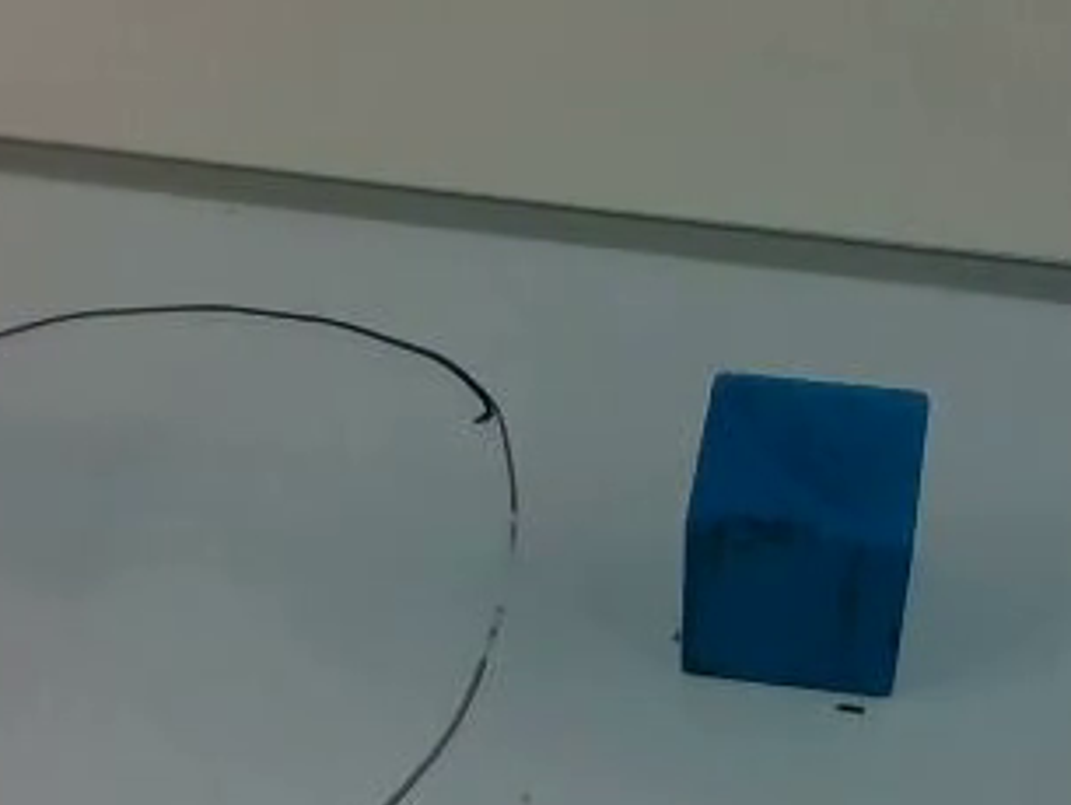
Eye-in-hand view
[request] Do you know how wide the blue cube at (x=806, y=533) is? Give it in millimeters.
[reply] About 47mm.
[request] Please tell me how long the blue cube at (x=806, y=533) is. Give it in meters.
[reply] It's about 0.068m long.
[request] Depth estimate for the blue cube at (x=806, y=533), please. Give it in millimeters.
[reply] I'd say 447mm.
